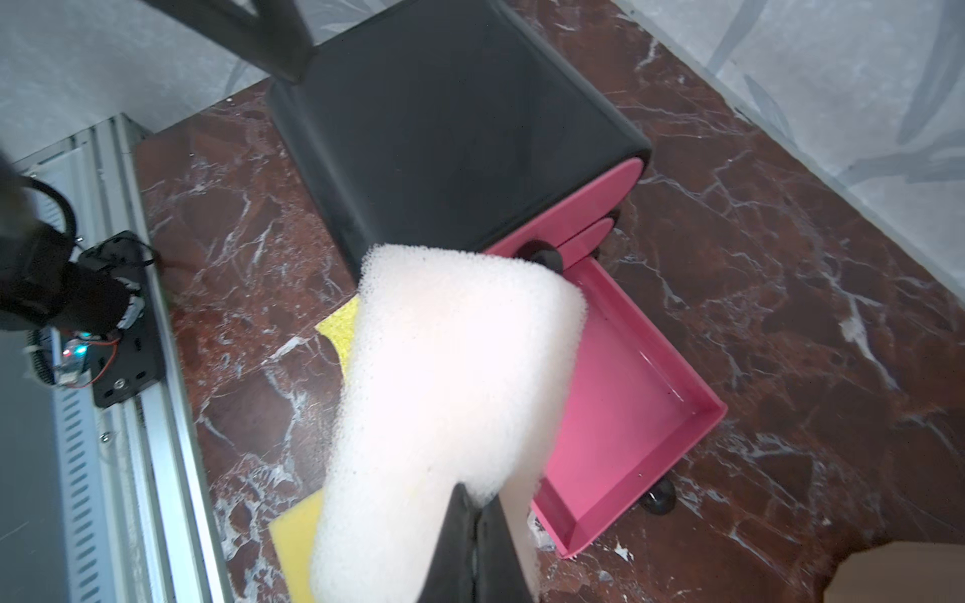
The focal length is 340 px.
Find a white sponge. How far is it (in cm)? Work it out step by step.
Position in the image: (467, 323)
Opposite edges: (339, 417), (549, 454)
Span in the image = √((549 - 339)² + (454 - 417)²) = 213 px
Physical span ≈ 6.4 cm
Depth = focal length · physical span / span in the image = 340 · 6.4 / 213 = 10.2 cm
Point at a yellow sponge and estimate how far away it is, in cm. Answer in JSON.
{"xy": [293, 526], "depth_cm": 29.0}
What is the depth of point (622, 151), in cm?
18.8
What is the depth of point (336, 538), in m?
0.100
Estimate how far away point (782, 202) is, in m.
0.370
